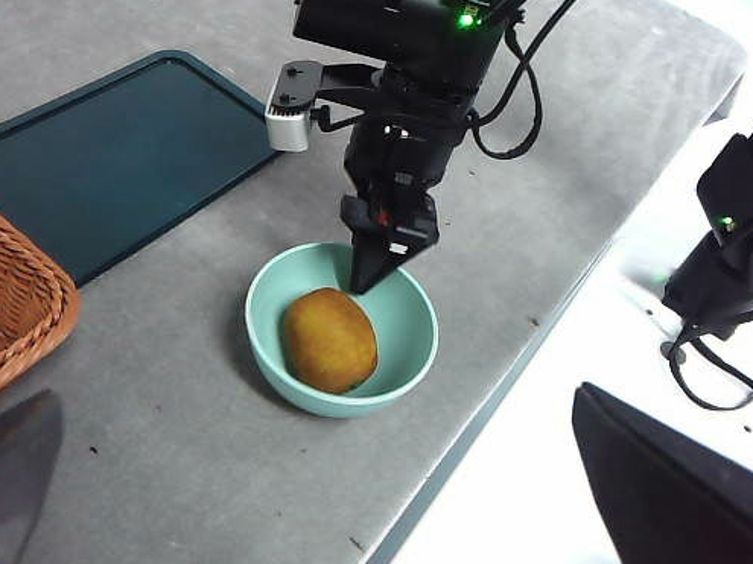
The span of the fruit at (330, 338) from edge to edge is 2 inches.
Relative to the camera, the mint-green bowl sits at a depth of 18 inches.
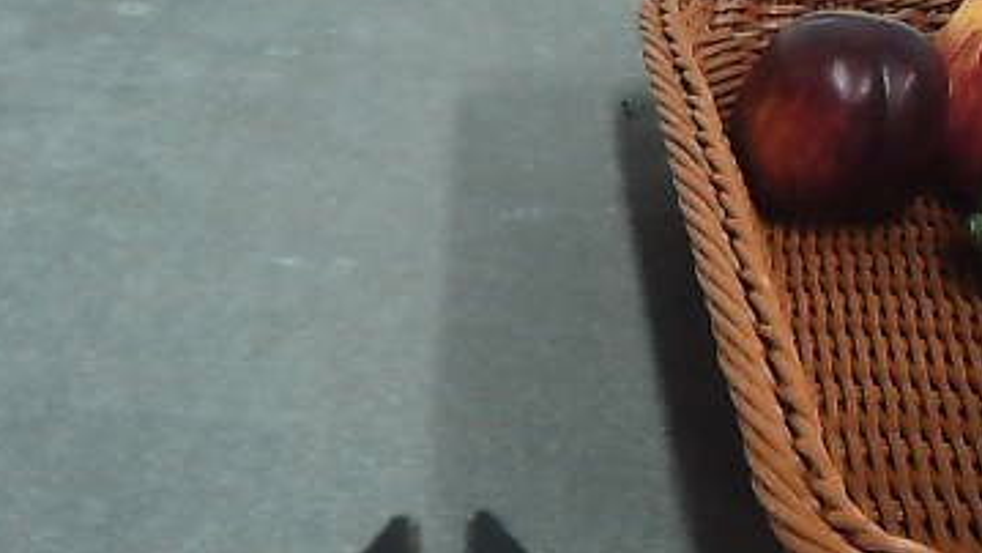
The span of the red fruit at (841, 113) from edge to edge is 2 inches.
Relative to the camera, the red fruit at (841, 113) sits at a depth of 14 inches.
